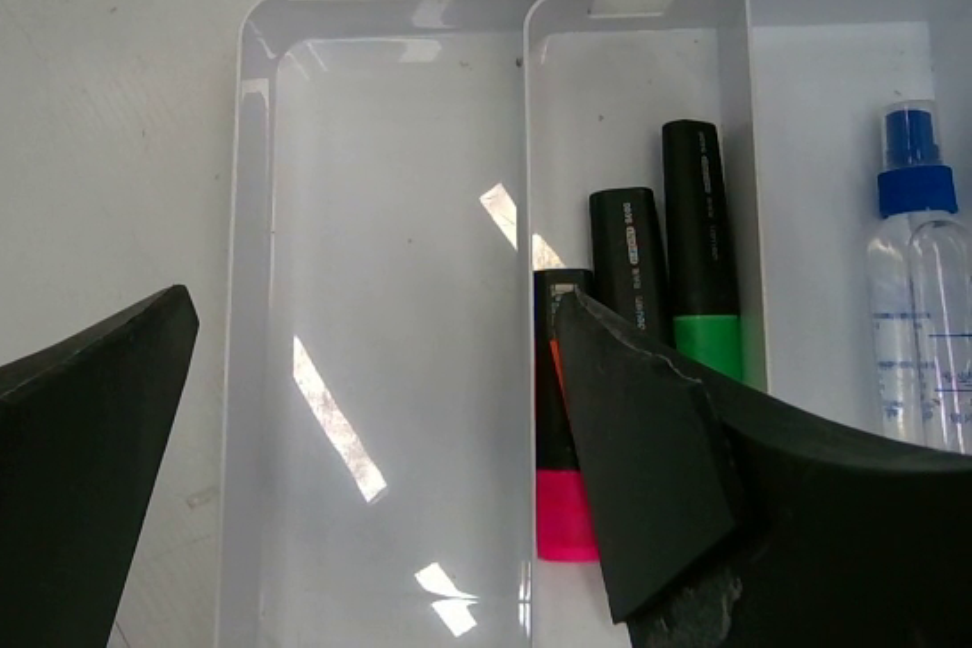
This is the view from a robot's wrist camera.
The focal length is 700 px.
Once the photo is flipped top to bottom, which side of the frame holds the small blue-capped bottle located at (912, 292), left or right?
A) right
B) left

A)

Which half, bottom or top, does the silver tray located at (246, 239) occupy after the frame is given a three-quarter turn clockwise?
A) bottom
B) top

A)

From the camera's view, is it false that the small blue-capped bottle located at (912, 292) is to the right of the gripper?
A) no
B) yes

A)

